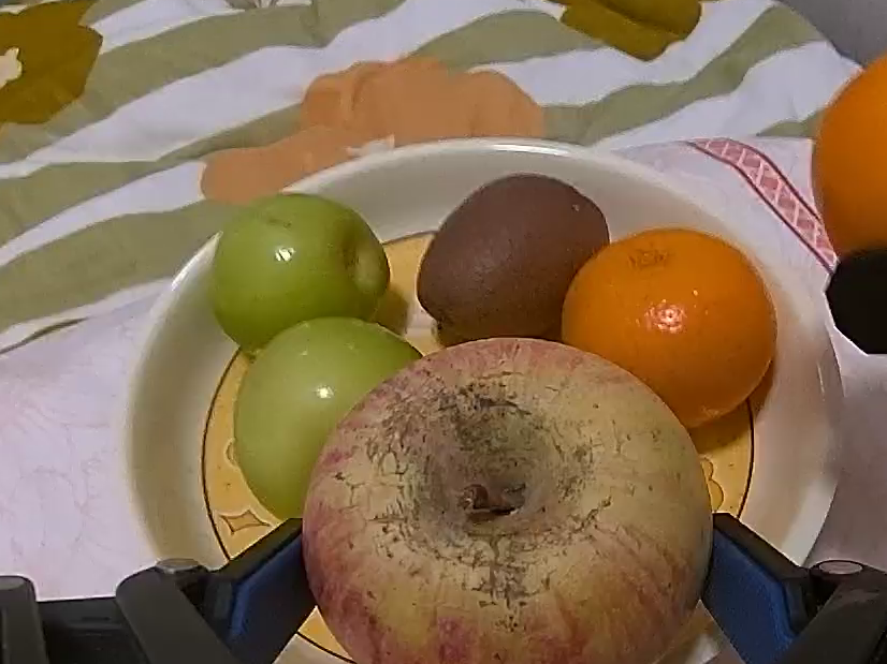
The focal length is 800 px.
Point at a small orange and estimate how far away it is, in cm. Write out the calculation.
Location: (670, 304)
Endpoints: (593, 255), (765, 375)
Size in pixels = sqrt((765 - 593)**2 + (375 - 255)**2) = 210 px
Real size ~ 5.7 cm
Depth = focal length * real size / size in pixels = 800 * 5.7 / 210 = 21.7 cm
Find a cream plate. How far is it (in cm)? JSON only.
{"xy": [771, 454], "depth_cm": 21.0}
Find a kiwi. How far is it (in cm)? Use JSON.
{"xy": [503, 260], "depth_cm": 23.2}
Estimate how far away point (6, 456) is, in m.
0.232
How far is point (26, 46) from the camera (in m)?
0.713
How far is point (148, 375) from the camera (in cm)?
21.5
